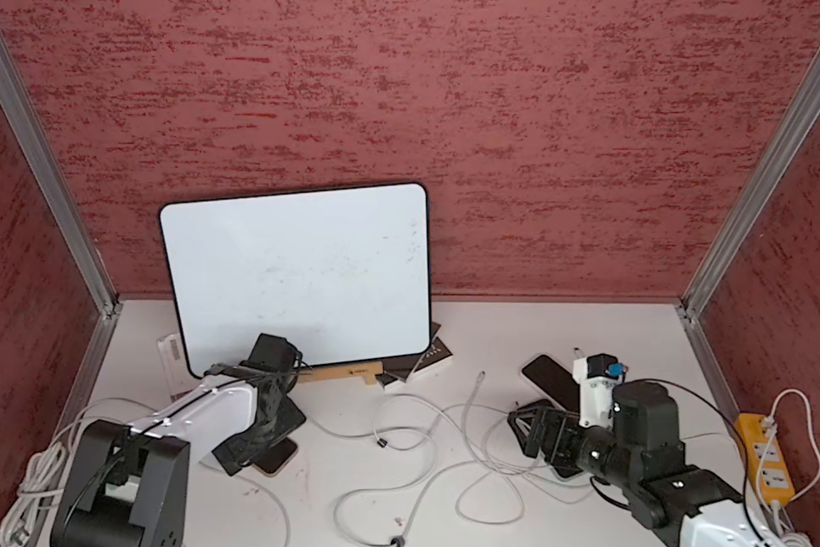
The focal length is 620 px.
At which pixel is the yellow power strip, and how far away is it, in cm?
(758, 438), 101.7 cm
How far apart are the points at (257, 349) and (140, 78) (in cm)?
46.5
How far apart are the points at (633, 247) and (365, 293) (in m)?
0.539
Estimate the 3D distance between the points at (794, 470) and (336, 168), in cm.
88.7
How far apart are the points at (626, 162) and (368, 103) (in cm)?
44.6
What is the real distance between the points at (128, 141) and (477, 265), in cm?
66.2
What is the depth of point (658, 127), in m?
0.984
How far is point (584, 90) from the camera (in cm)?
93.5
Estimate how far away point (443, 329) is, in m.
1.185
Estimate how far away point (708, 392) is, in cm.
110.7
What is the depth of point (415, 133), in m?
0.986
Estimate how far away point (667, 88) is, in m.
0.936
